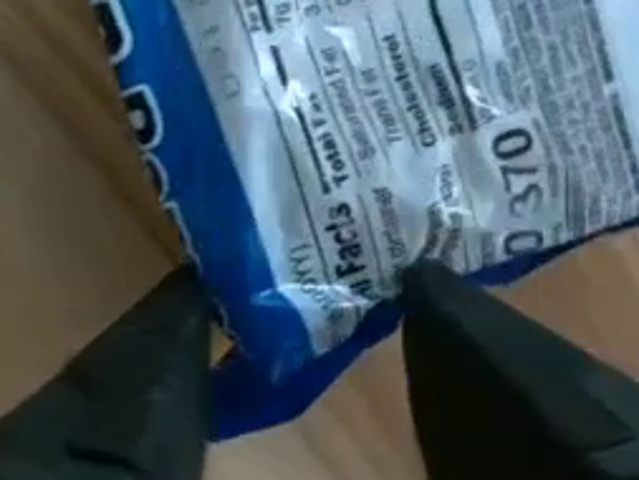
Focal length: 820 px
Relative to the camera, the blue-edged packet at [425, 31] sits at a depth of 9.9 centimeters.
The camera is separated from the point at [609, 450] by 6.6 centimeters.
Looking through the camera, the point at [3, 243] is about 11.2 centimeters away.
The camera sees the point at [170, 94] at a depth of 9.1 centimeters.
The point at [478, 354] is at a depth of 8.3 centimeters.
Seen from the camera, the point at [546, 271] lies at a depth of 15.1 centimeters.
